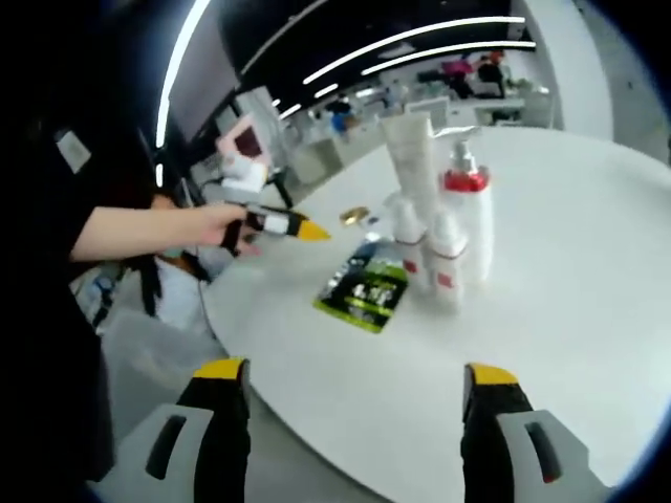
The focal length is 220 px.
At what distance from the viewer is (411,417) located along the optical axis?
151 mm

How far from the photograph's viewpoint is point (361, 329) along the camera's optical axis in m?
0.25

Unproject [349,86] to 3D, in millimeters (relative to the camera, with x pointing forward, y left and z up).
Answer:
(3301, 5, 3398)

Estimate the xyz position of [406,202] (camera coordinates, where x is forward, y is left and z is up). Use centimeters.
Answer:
(18.5, -4.9, 5.2)

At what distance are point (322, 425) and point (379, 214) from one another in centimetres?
37.9

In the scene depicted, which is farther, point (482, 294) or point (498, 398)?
point (482, 294)

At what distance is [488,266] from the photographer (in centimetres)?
20.4

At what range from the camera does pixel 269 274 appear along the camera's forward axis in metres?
0.43

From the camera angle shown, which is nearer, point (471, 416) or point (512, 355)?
point (471, 416)

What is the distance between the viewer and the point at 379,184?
570 mm

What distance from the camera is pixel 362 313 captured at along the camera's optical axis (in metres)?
0.26

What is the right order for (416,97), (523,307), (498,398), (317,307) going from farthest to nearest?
1. (416,97)
2. (317,307)
3. (523,307)
4. (498,398)

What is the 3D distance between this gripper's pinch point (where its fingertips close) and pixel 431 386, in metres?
0.09

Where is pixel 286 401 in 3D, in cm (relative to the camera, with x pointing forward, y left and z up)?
(20.4, 7.0, -15.4)

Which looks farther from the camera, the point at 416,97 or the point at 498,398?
the point at 416,97

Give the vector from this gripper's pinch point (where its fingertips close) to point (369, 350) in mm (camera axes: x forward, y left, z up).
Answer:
(93, -9, -37)

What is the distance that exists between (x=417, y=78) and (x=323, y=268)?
4.23m

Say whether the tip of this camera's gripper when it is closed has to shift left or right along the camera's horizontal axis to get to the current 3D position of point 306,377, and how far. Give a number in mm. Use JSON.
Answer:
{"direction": "left", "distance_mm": 59}

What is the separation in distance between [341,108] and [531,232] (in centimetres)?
426.2

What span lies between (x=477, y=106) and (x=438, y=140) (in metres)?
2.34

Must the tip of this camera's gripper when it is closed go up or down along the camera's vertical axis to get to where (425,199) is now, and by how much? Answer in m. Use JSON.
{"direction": "up", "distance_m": 0.113}

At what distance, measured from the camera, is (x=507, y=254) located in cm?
23.3

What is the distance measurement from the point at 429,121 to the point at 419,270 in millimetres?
140

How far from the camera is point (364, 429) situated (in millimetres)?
156

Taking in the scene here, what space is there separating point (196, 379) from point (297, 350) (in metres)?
0.19

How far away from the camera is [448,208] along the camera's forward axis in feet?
0.51

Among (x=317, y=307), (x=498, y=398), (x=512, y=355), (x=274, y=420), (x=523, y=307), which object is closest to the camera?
(x=498, y=398)
